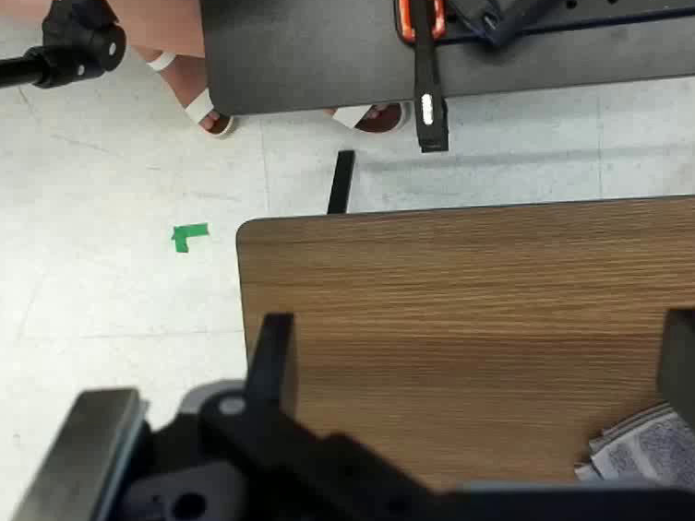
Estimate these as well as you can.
For pixel column 507, row 51 versus pixel column 104, row 143, the deeper object is pixel column 104, row 143.
Looking through the camera, the black bench at column 303, row 28 is about 53.7 centimetres away.
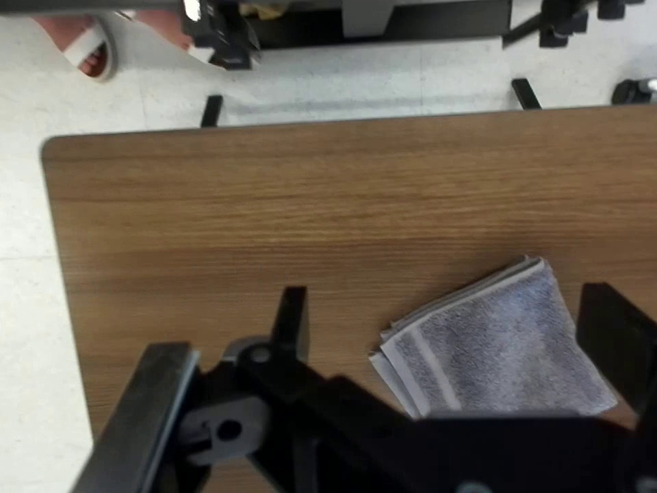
Looking through the camera, the brown wooden table at column 369, row 179 is about 46.1 centimetres away.
